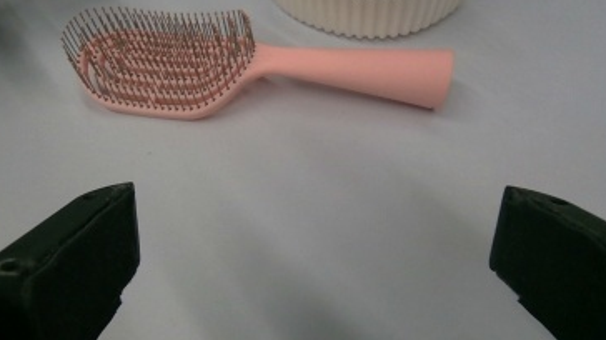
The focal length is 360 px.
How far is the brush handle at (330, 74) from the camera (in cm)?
18.7
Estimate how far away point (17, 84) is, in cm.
25.8
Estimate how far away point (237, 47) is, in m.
0.223
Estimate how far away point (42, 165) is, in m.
0.210
